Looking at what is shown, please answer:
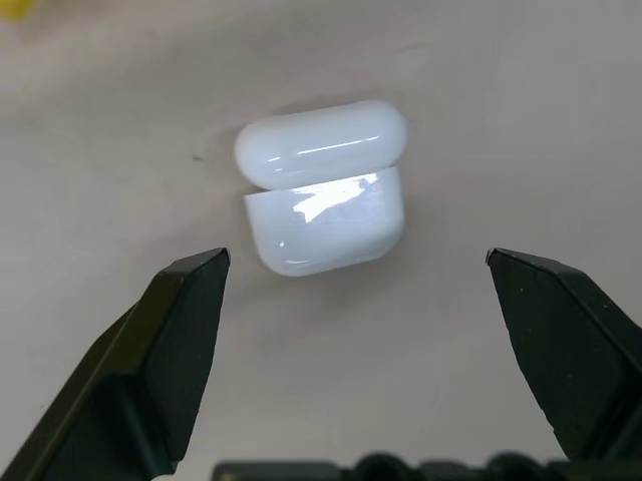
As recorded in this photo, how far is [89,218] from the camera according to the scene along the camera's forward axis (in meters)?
0.120

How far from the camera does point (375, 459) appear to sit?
55mm

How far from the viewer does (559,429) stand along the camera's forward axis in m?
0.074

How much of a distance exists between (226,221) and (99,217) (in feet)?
0.125

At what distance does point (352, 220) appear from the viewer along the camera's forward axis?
0.398 feet

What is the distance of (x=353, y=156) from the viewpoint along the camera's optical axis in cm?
11.5

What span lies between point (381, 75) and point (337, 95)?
0.053ft

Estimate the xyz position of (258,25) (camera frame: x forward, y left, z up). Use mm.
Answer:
(120, 19, 67)

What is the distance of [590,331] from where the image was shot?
68mm

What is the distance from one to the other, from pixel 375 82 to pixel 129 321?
0.340 ft

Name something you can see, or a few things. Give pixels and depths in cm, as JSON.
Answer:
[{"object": "white case", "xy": [323, 189], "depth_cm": 11.9}]

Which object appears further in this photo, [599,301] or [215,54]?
[215,54]

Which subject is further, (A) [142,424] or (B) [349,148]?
(B) [349,148]

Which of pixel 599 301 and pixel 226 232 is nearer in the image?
pixel 599 301

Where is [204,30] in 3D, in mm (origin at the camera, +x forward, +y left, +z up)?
(118, 35, 64)

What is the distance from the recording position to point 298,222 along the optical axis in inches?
4.70

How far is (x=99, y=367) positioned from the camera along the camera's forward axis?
0.061 metres
